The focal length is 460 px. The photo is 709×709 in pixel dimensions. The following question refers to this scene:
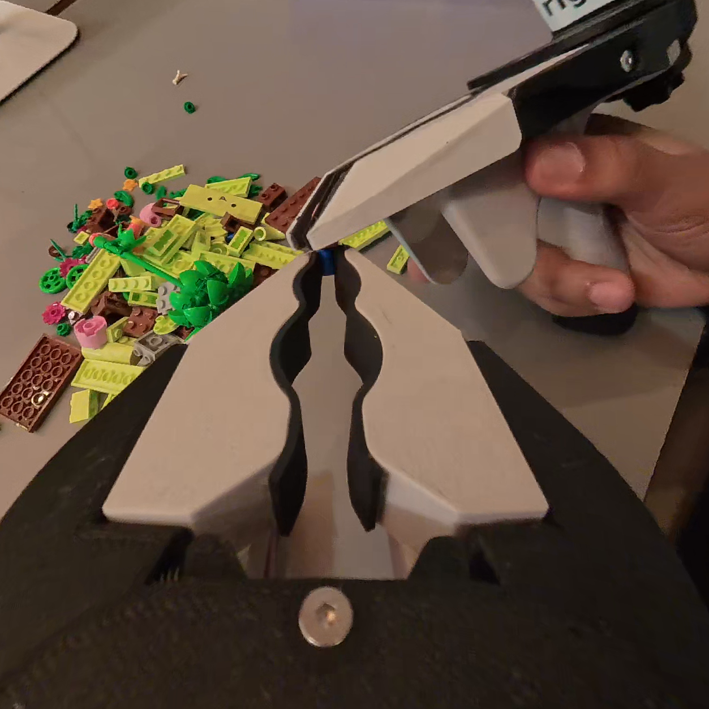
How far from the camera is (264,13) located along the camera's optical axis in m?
0.357

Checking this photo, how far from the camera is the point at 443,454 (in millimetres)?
76

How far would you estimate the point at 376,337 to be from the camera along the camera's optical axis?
0.326 feet

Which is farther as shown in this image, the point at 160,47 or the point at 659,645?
the point at 160,47

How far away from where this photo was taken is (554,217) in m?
0.185

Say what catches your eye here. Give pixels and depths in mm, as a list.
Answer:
- brown studded plate (37, 383): 243 mm
- desk (319, 45): 333 mm

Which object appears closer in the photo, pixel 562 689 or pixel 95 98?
pixel 562 689

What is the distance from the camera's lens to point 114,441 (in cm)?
7.5

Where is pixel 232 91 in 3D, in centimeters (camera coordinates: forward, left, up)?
(32.4, 9.3, 20.2)

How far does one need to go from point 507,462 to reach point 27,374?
0.267 metres

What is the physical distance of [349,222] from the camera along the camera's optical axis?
0.121 meters

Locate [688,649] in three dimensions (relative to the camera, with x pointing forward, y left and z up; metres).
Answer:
(0.057, -0.037, -0.032)

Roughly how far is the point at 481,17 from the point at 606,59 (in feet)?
0.882

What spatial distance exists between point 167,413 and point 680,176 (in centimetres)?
17.1

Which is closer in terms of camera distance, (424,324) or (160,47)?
(424,324)

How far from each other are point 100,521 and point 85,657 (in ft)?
0.063

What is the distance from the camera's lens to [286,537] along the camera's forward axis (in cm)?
20.5

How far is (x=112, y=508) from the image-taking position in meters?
0.066
